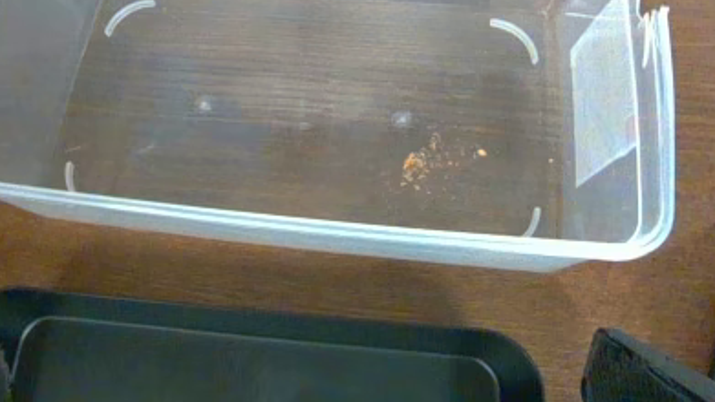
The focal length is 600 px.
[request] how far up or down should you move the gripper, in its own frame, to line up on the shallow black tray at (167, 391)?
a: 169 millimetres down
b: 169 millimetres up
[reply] a
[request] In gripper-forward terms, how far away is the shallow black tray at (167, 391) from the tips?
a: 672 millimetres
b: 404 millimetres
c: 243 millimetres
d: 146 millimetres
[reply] d
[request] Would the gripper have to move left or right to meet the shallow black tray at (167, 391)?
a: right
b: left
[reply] b
